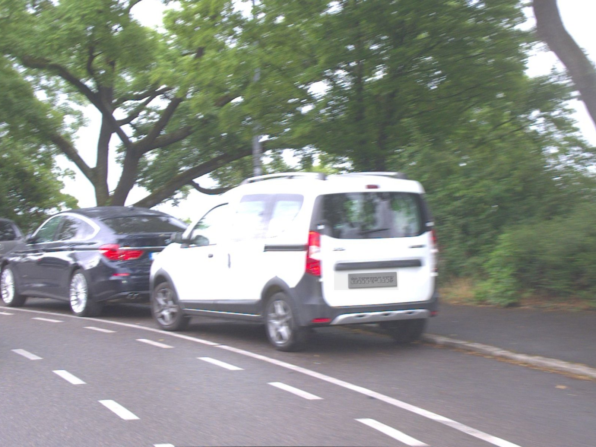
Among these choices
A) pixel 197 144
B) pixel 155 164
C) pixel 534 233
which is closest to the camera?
pixel 534 233

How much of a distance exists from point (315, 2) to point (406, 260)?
35.4 feet

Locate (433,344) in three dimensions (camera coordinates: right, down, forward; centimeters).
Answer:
(146, 129, 1372)

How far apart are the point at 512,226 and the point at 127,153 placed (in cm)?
1827

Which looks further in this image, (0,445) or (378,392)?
(378,392)

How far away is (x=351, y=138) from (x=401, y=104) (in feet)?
3.31

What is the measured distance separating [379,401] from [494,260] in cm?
817

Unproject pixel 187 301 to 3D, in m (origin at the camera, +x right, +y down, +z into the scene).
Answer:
(-1.32, 0.92, 15.16)

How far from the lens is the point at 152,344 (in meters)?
14.5

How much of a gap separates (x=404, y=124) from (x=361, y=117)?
48.3 inches

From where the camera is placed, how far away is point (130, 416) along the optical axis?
9458mm

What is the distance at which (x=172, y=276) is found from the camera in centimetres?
1535

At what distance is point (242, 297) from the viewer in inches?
547

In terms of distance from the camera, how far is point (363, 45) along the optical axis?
20.6 meters

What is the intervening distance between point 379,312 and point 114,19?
46.5 ft

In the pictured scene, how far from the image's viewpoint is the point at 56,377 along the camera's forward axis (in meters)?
11.9

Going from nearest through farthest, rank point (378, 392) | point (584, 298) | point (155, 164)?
point (378, 392)
point (584, 298)
point (155, 164)

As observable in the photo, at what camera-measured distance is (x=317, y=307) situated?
1272 centimetres

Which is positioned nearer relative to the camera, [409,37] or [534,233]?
[534,233]

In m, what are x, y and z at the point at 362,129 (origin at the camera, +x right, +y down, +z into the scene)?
(1.06, -1.53, 20.98)

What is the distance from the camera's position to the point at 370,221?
42.2 feet

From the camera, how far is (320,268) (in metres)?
12.2
